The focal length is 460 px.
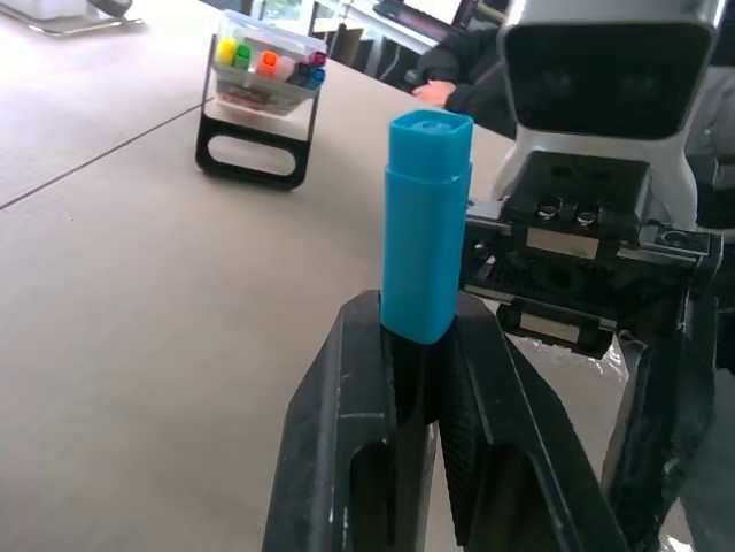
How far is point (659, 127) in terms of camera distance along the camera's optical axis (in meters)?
0.109

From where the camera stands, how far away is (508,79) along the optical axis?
0.114 m

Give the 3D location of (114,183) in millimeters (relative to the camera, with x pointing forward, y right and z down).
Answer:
(273, -153, -59)

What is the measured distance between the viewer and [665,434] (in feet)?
0.292

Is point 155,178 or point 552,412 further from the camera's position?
point 155,178

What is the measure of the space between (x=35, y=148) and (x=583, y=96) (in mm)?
302

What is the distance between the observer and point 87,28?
0.419 m

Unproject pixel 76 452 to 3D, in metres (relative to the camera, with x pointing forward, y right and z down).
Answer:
(0.154, -0.100, 0.059)

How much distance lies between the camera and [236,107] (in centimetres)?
39.1

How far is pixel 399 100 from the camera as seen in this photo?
1.915ft

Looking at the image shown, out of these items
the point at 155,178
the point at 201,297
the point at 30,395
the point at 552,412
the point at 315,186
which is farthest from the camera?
the point at 315,186

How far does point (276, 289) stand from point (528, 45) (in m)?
0.181

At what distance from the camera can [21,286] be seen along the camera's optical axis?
0.641 feet

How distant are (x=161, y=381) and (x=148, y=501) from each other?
50mm

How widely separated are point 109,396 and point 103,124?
0.228m

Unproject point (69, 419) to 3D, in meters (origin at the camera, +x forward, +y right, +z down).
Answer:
(0.161, -0.107, 0.050)

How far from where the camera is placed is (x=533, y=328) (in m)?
0.134

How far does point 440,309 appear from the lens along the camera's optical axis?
0.071m

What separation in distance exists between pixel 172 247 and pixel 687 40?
0.772ft

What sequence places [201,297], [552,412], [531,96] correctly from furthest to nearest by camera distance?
[201,297] → [531,96] → [552,412]

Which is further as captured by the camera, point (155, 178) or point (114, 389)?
point (155, 178)

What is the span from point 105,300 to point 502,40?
19.3 centimetres

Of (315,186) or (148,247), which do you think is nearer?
(148,247)
